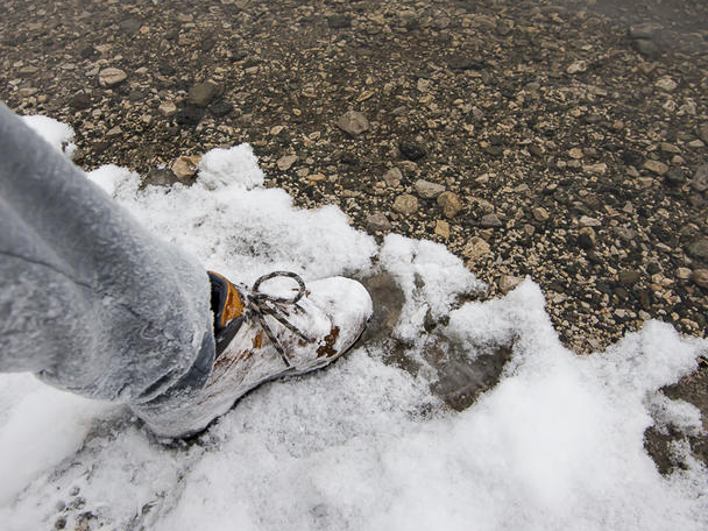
What's the span of the snow-covered boot along its longest direction (centimeters)? Just the number.
27.0
